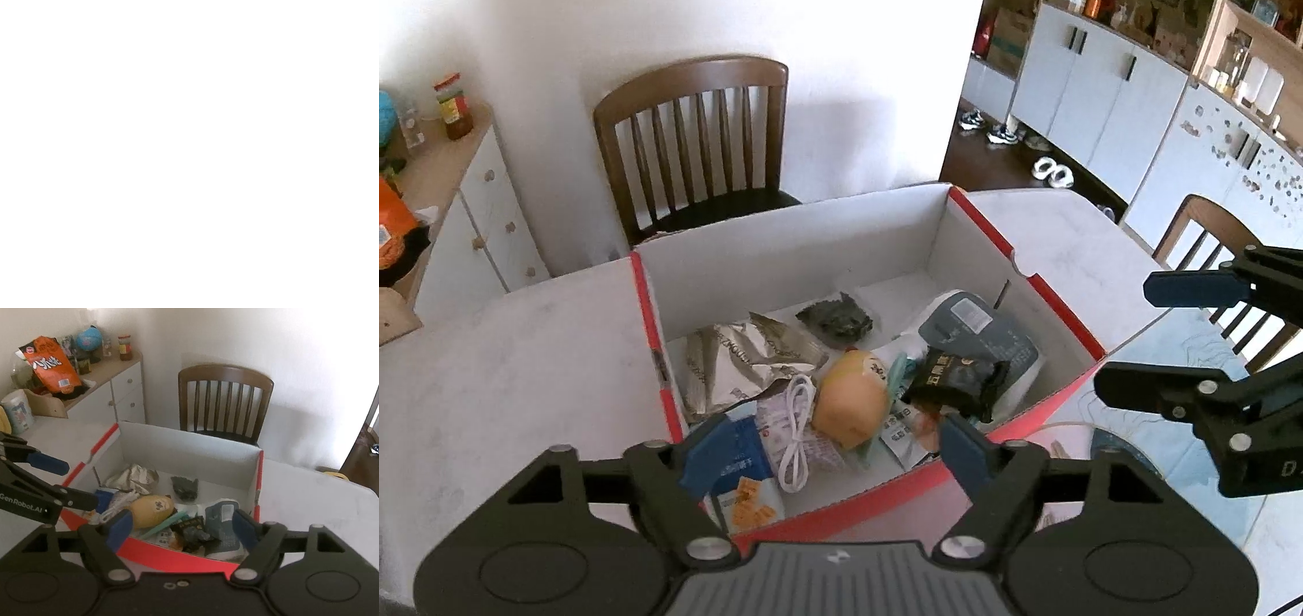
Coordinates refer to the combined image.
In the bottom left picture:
Query: Which one is less deep in the scene, the red-and-white cardboard box at (188, 450) or the yellow round pack at (153, 507)? Use a full sentence.
Result: From the camera's viewpoint, the closer of the red-and-white cardboard box at (188, 450) and the yellow round pack at (153, 507) is the yellow round pack.
Query: Which one is less deep in the scene, the black snack packet at (191, 528) or the white sideboard at (119, 393)? Use a full sentence.
Result: From the camera's viewpoint, the closer of the black snack packet at (191, 528) and the white sideboard at (119, 393) is the black snack packet.
Query: Which one is less deep in the scene, the wooden chair at (226, 399) or the orange bag at (50, 364)? Use a full sentence.
Result: From the camera's viewpoint, the closer of the wooden chair at (226, 399) and the orange bag at (50, 364) is the orange bag.
Query: Which one is less deep in the scene, the grey-blue pouch at (221, 517) or the spot at pixel (86, 409)? Use a full sentence.
Result: From the camera's viewpoint, the closer of the grey-blue pouch at (221, 517) and the spot at pixel (86, 409) is the grey-blue pouch at (221, 517).
Query: Which one is less deep in the scene, the spot at pixel (135, 402) or the spot at pixel (182, 547)? Use a full sentence.
Result: From the camera's viewpoint, the closer of the spot at pixel (135, 402) and the spot at pixel (182, 547) is the spot at pixel (182, 547).
